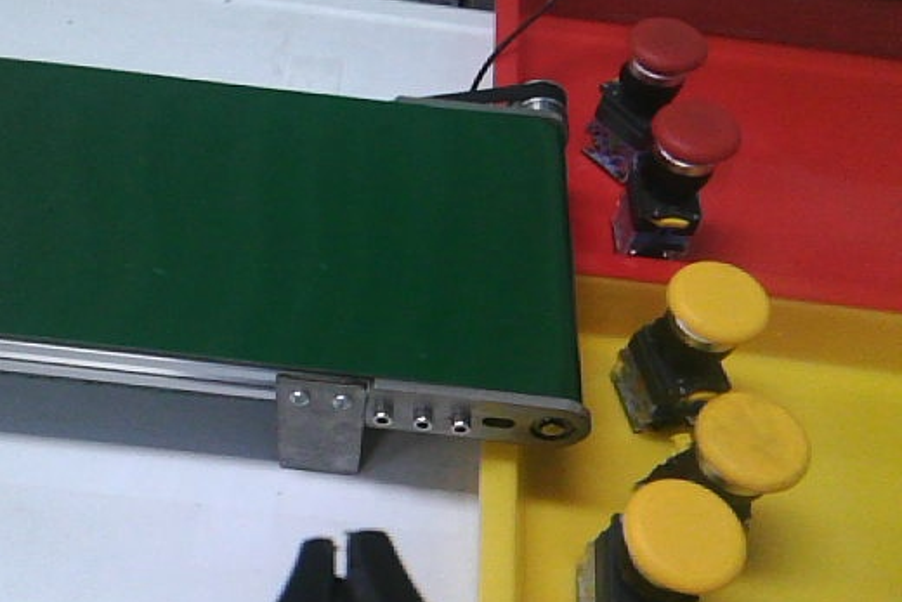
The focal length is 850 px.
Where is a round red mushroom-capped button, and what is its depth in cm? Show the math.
Pixel: (696, 132)
Edge pixels: (653, 132), (739, 132)
Apparent span = 739 - 653 = 86 px
Physical span ~ 3.7 cm
Depth = focal length * physical span / apparent span = 850 * 3.7 / 86 = 36.6 cm
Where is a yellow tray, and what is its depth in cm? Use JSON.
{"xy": [816, 601], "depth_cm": 34.0}
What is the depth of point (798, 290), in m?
0.389
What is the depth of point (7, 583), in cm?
32.8
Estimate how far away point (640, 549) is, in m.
0.268
